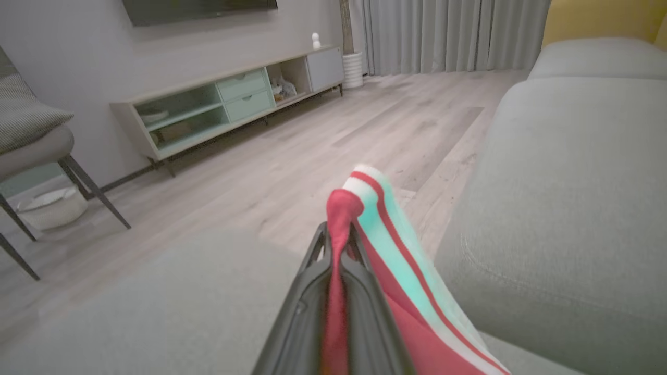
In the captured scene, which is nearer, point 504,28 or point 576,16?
point 576,16

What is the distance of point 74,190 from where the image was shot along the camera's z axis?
1404 mm

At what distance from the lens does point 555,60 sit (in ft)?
4.033

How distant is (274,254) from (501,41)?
10.680ft

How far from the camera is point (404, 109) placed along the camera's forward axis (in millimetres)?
2044

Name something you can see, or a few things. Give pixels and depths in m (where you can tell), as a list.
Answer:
- white basket (51, 206): 1.302 m
- chair (36, 151)
- low TV cabinet (229, 104): 1.814 m
- garment (385, 249)

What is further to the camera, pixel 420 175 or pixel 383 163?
pixel 383 163

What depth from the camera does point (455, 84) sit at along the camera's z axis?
7.975ft

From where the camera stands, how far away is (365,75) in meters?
3.492

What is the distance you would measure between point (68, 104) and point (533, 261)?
220.7 cm

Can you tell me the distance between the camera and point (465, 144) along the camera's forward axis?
4.498 feet

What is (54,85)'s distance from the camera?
4.419 ft

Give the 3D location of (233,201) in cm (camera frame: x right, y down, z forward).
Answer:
(-50.2, -3.4, 128.0)

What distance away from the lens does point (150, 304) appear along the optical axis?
344mm

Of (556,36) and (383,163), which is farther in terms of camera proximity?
(556,36)

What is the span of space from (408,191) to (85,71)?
195.7 cm

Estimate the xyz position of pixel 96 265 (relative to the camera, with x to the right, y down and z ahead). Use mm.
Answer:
(-993, 237, 1039)

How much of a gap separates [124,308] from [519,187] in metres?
0.640
